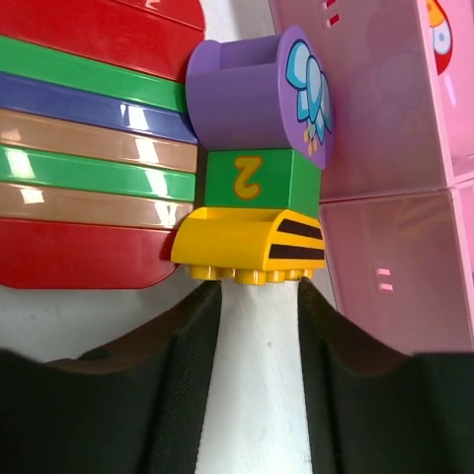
I'm aiming for the adjoining pink bin @ (x=458, y=252): left or right from here? Tell me briefly.
Answer:
Right, as far as I can tell.
What is the current distance between the fingertips and the purple lego in inches? Answer in a sentence.
Answer:
That's about 3 inches.
